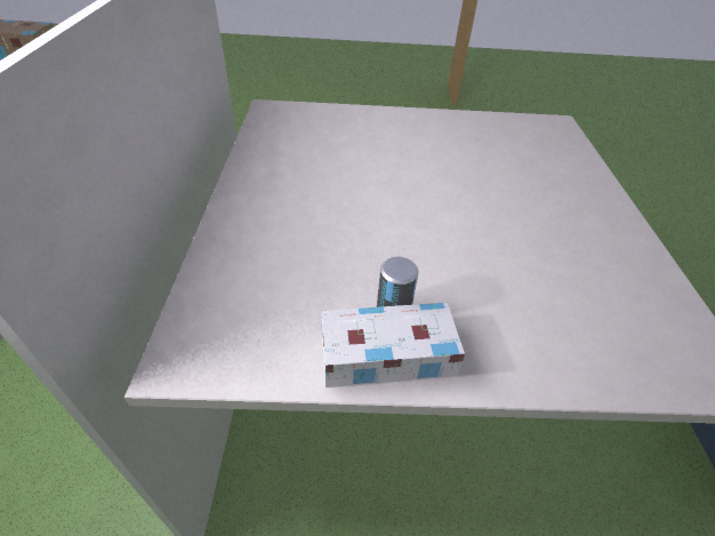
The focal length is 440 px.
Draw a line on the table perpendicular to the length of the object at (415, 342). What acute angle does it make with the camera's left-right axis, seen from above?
~81 deg

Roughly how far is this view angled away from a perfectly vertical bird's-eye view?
~45 deg

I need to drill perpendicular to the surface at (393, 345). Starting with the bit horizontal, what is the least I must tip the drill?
~90 deg

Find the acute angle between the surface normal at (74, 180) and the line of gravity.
~90 deg

